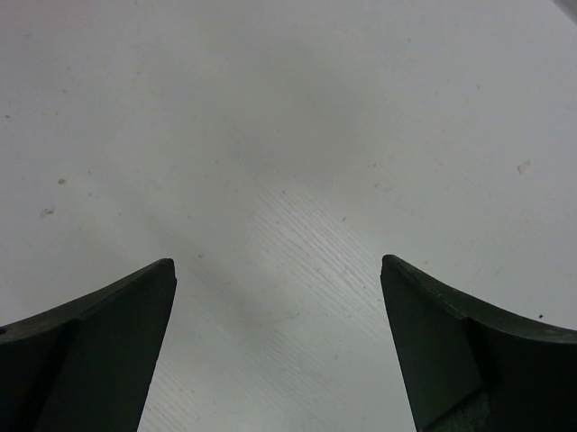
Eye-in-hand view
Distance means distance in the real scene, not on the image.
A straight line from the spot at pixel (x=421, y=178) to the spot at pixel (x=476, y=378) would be 29 centimetres long.
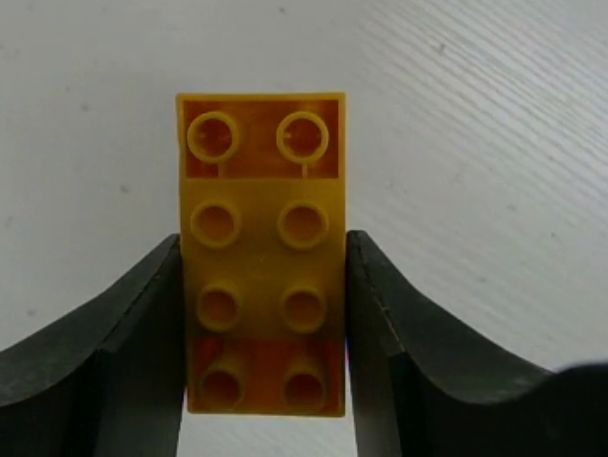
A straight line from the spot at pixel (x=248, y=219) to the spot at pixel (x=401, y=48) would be 14 centimetres long.
